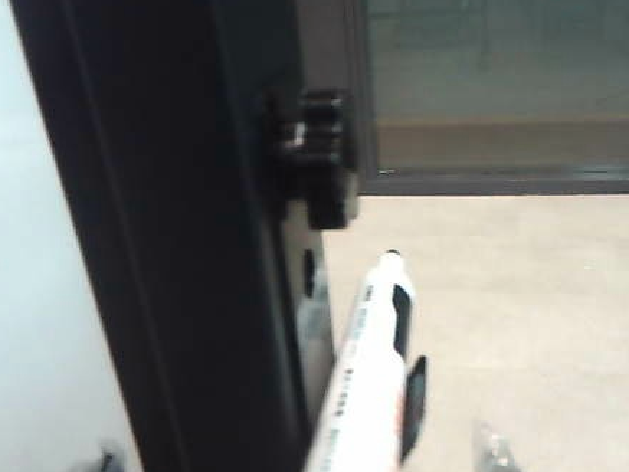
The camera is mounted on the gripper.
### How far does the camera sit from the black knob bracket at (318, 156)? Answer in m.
0.095 meters

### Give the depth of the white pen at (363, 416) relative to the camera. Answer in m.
0.110 meters

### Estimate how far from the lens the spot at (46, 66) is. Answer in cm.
9.5 centimeters

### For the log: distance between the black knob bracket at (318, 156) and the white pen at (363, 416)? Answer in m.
0.045 meters

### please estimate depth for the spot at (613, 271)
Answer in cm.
163.9 centimeters

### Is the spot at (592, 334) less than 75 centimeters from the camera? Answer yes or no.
no

